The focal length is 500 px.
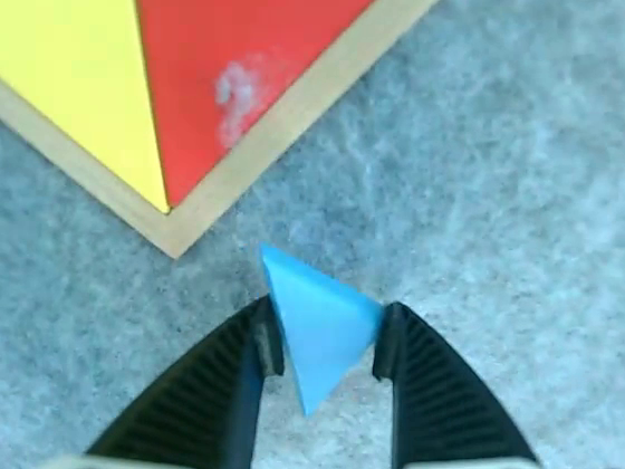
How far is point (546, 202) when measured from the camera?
0.441ft

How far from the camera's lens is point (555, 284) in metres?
0.145

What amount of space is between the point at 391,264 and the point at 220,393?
0.070 metres

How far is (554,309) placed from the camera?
0.149 metres

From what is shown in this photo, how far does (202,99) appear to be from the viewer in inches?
4.75

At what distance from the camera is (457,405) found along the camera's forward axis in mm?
90

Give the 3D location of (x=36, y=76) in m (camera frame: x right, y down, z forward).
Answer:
(-0.065, -0.037, 0.121)

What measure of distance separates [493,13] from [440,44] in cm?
1.3

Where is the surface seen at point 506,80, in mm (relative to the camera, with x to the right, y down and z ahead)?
(47, -38, 121)

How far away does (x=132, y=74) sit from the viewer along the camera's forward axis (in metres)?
0.119

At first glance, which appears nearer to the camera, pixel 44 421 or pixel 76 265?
pixel 76 265

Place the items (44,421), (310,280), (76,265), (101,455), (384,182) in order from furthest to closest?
(44,421) → (76,265) → (384,182) → (310,280) → (101,455)

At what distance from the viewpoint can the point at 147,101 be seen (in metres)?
0.122

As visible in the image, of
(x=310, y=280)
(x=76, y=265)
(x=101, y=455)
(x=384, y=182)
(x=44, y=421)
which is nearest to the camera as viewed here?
(x=101, y=455)

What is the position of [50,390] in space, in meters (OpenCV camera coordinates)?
(-0.091, 0.054, 0.181)

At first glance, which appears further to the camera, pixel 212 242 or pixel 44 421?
pixel 44 421

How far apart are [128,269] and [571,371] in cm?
14.2

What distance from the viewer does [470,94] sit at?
123 mm

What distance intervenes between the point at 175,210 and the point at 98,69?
0.038 meters

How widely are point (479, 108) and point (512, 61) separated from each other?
0.013 meters

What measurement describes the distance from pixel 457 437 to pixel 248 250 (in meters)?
0.084

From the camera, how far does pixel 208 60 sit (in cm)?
11.6
